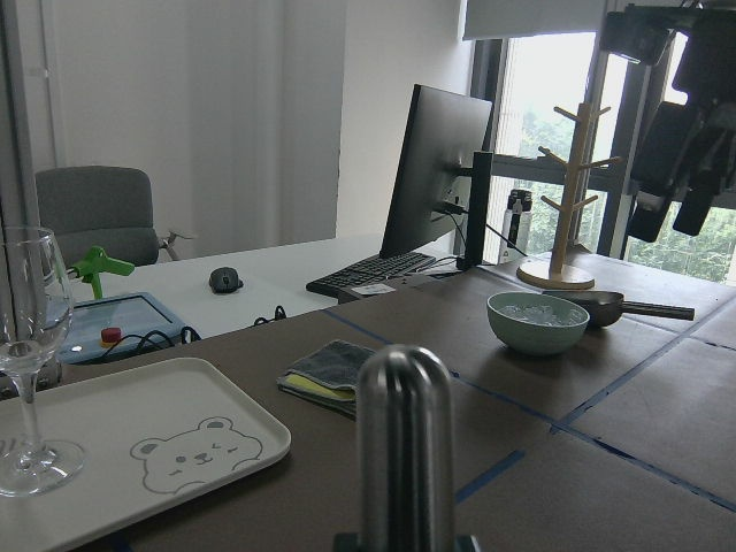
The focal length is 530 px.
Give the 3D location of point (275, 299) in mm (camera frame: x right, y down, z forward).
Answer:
(-198, 43, 1136)

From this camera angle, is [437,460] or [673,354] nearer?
[437,460]

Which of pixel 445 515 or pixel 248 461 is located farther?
pixel 248 461

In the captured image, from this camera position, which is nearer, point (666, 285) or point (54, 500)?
point (54, 500)

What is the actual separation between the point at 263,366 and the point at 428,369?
557 mm

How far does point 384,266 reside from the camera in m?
1.364

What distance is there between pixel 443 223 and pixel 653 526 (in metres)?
0.859

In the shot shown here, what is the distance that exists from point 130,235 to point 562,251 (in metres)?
1.711

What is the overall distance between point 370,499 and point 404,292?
32.81 inches

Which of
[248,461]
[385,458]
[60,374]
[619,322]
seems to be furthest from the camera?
[619,322]

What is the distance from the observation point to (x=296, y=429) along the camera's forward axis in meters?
0.517

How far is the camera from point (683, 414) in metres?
0.588

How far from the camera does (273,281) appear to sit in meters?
1.256

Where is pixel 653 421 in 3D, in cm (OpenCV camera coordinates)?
(30.3, 15.1, 56.8)

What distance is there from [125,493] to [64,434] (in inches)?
4.49

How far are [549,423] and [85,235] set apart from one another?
196.3 cm

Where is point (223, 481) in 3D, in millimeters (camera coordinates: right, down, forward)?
(-116, 162, 428)

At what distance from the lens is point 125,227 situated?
2.125m

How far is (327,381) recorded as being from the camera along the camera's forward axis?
0.583m

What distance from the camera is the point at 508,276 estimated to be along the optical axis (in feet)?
3.495

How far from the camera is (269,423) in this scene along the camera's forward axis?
1.664 ft

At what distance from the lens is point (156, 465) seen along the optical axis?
44.8cm

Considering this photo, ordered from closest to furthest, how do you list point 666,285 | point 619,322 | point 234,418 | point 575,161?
point 234,418 → point 619,322 → point 575,161 → point 666,285
